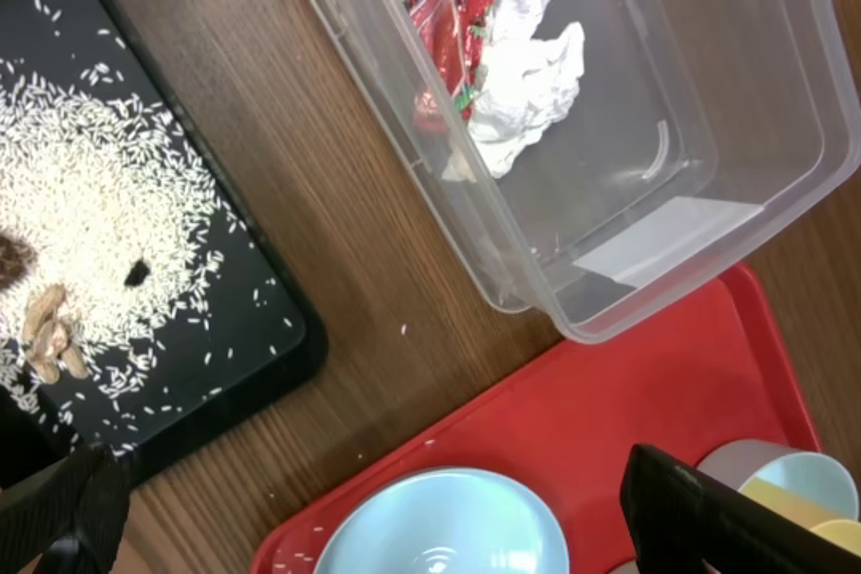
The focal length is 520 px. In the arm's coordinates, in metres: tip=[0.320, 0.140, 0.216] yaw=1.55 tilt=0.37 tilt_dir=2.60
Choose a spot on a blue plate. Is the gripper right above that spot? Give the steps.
Blue plate: pixel (458, 520)
Spot straight below the gripper: (303, 291)
Error right in the picture ≈ 0.106 m
Error up in the picture ≈ -0.165 m
Picture right, in the arm's axes = (cos(yaw), sin(yaw)) = (cos(1.55), sin(1.55)) = (0.021, 1.000)
Picture up, in the arm's axes = (-sin(yaw), cos(yaw)) = (-1.000, 0.021)
Move = error right × picture right + error up × picture up = 0.106 × (0.021, 1.000) + (-0.165) × (-1.000, 0.021) = (0.167, 0.103) m
New position = tip + move = (0.320, 0.140) + (0.167, 0.103) = (0.487, 0.243) m
Length of the move = √(0.167² + 0.103²) = 0.196 m
Lined up (within 0.02 m)? 0.196 ≥ 0.02, so no
